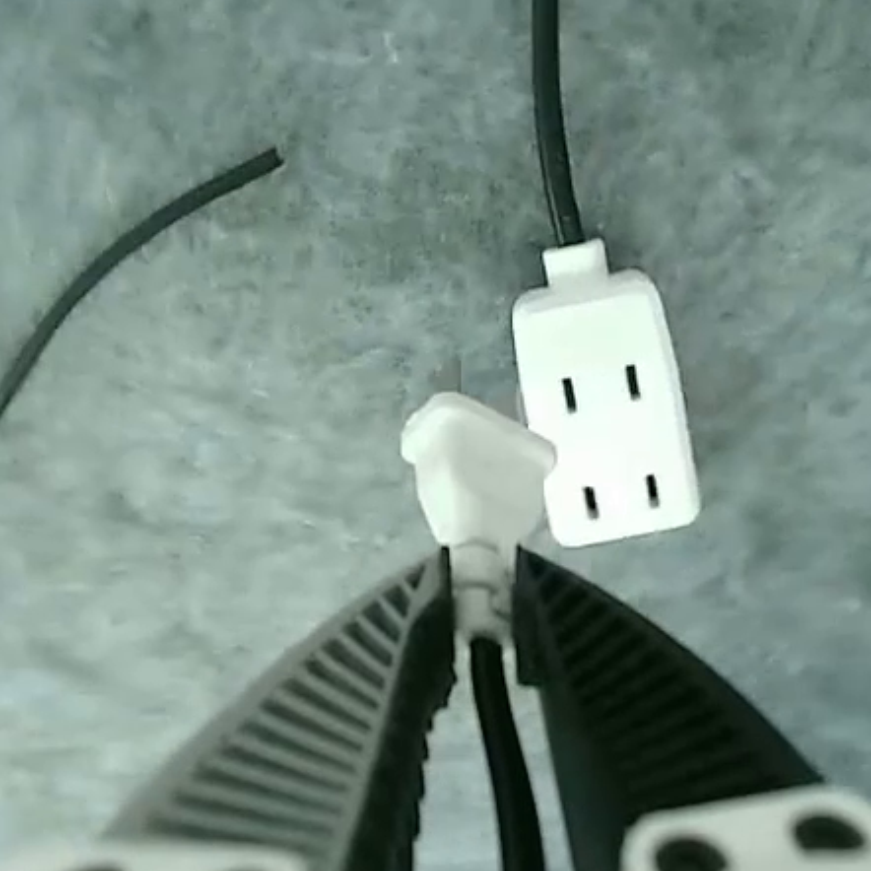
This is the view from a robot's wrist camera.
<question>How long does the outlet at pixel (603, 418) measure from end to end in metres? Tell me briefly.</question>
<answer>Best guess, 0.057 m.</answer>
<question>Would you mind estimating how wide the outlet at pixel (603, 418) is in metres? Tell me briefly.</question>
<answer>Close to 0.030 m.</answer>
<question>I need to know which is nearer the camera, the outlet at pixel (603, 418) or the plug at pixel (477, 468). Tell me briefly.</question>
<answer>The plug is closer.</answer>
